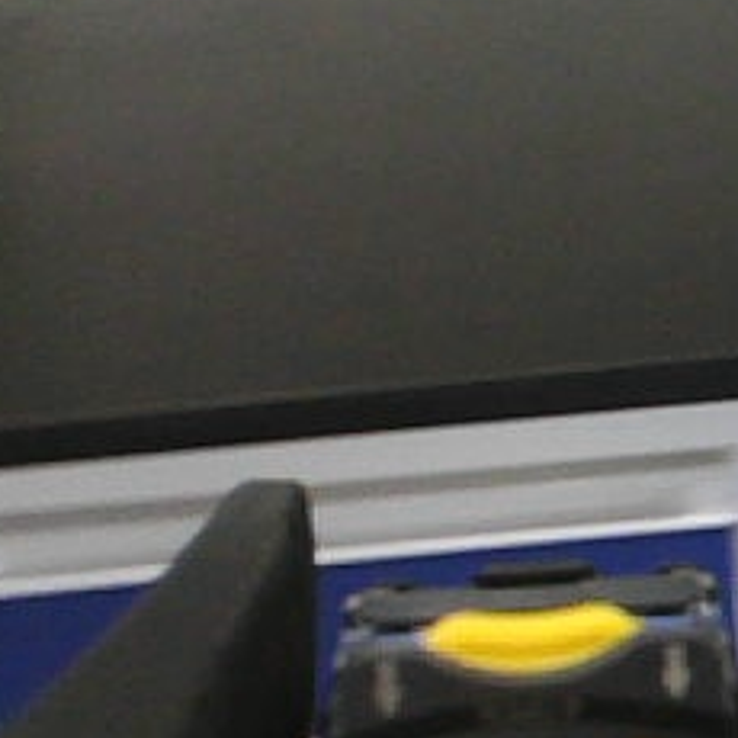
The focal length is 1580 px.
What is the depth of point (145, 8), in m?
1.297
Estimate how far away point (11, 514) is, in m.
0.761
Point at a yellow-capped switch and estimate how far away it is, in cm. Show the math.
Position in the image: (482, 640)
Edge pixels: (431, 648), (636, 632)
Span in the image = √((636 - 431)² + (648 - 632)²) = 206 px
Physical span ≈ 1.5 cm
Depth = focal length · physical span / span in the image = 1580 · 1.5 / 206 = 11.5 cm
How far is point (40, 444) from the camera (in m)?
0.732
